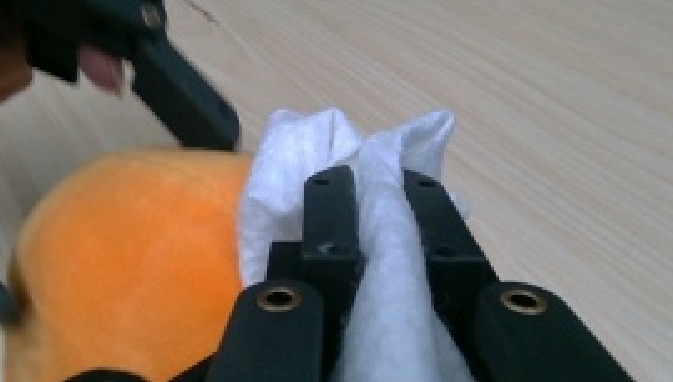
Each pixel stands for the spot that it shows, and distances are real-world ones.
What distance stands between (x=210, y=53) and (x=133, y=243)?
285mm

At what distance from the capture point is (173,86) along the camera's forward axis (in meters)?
0.152

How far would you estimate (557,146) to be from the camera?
0.287 meters

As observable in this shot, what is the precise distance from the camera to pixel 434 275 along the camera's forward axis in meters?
0.081

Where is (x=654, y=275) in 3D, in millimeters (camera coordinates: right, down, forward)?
(131, 35, 230)

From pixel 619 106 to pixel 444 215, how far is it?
265 millimetres

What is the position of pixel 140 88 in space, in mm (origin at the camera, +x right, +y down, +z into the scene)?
(-59, -31, 161)

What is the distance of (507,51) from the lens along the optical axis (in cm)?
35.2

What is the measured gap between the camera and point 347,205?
0.090m

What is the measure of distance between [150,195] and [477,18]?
32.7 centimetres

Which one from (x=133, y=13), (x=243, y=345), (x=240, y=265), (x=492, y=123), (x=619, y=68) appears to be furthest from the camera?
(x=619, y=68)

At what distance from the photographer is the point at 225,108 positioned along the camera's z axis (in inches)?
6.18

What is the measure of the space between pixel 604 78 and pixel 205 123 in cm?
26.8

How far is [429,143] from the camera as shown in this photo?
0.135m

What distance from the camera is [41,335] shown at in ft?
0.337

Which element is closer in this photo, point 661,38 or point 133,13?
point 133,13

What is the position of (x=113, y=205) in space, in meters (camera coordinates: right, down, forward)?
(-0.048, 0.003, 0.115)

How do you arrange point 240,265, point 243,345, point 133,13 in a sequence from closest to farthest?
point 243,345 → point 240,265 → point 133,13

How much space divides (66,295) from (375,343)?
0.067 metres

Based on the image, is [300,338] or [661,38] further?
[661,38]

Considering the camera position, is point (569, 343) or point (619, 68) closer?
point (569, 343)

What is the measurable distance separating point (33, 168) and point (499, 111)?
0.261 meters

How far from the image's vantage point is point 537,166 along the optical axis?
10.94 inches
